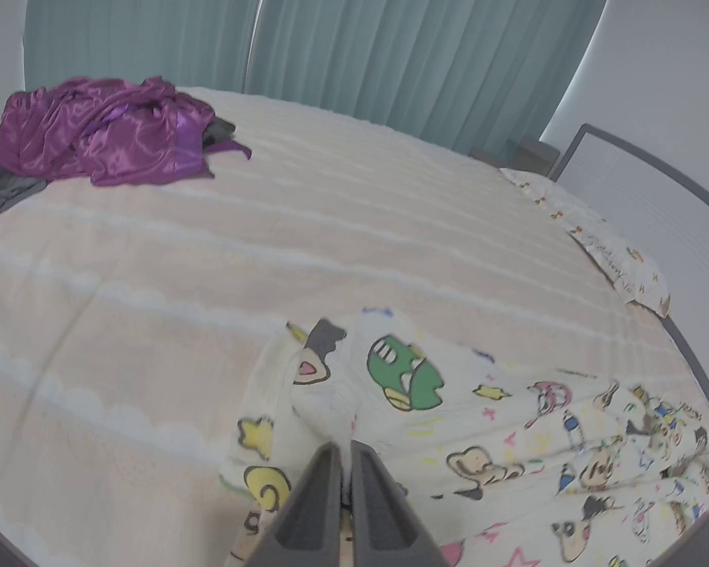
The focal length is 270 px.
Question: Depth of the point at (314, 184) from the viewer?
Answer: Estimated at 34.5 centimetres.

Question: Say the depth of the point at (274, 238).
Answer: The point at (274, 238) sits about 22.8 centimetres away.

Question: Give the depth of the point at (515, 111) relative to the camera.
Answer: It's about 128.4 centimetres away.

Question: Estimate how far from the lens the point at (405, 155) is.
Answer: About 66.3 centimetres.

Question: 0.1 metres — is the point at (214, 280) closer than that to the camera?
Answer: No.

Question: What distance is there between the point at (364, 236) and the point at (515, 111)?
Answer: About 168.4 centimetres apart.

